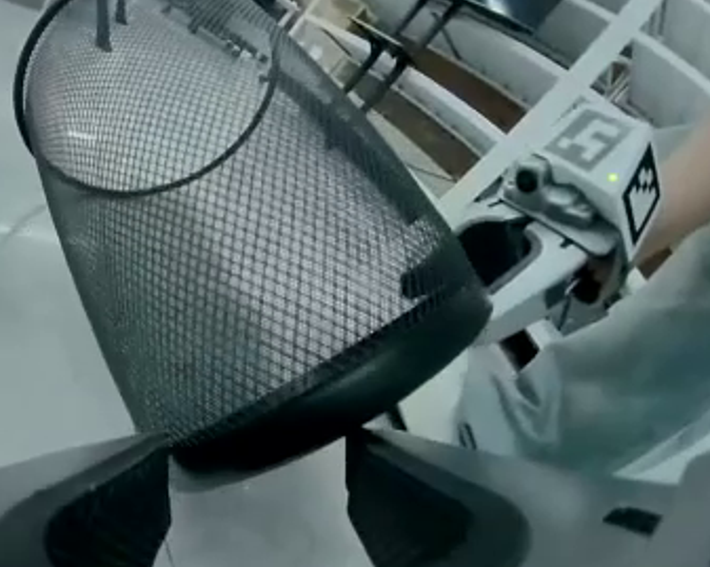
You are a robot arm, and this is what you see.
Question: Compared with the surface at [506, 192], is the surface at [401, 549] farther from the camera?
Answer: no

Question: Who's farther from the camera here, the surface at [310, 17] or the surface at [291, 521]?
Answer: surface at [310, 17]

Question: Camera distance of the surface at [272, 416]? In meters, please. Digits only.
Answer: 0.073

Question: Please verify whether the lens is less than 0.3 meters from the surface at [41, 251].
Answer: yes

Question: what's the real distance the surface at [310, 17] to the surface at [401, 549]
In meters, please. Digits only.
Answer: 2.957

Question: depth of the surface at [205, 509]
In meters, please. Digits only.
Answer: 0.160

